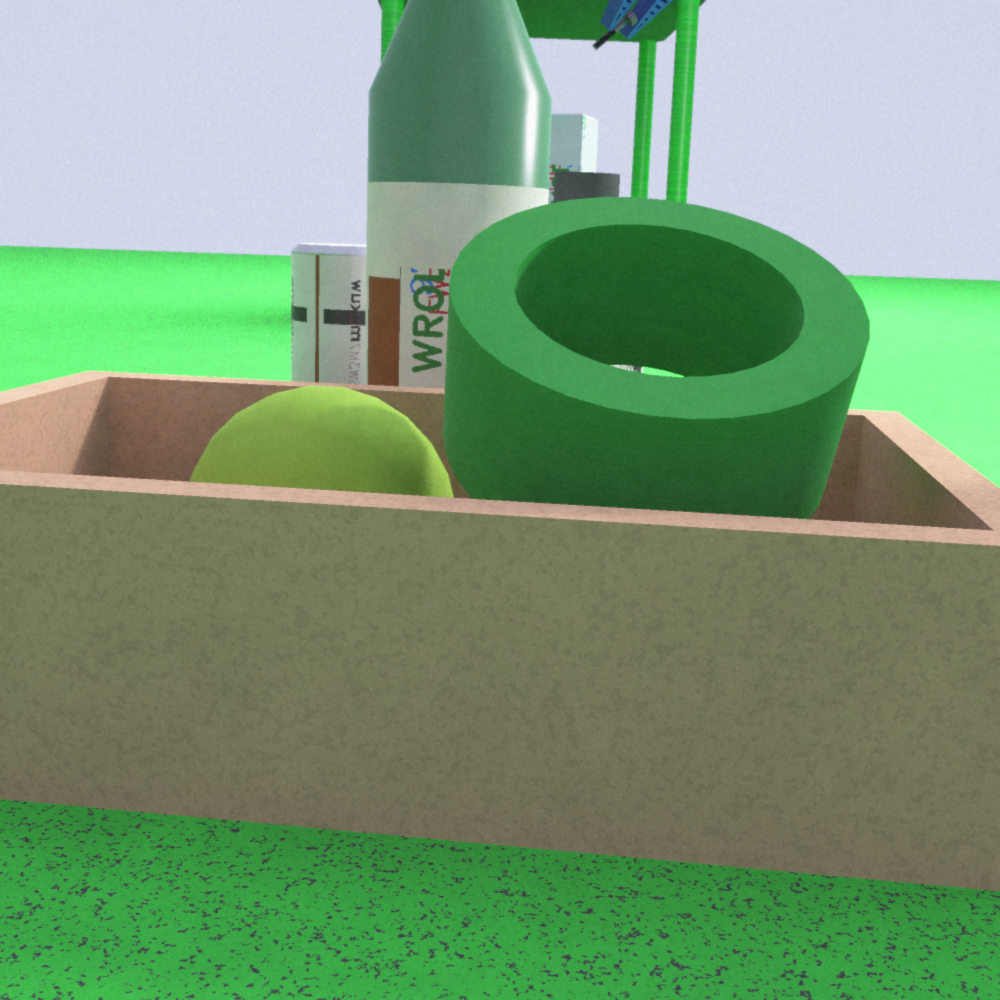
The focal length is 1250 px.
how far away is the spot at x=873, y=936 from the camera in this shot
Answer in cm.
24.6cm
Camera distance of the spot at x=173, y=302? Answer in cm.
198.5cm
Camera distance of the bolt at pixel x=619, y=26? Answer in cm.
70.5cm
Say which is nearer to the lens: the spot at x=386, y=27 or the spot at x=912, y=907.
the spot at x=912, y=907
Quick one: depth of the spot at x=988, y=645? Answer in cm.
25.4cm
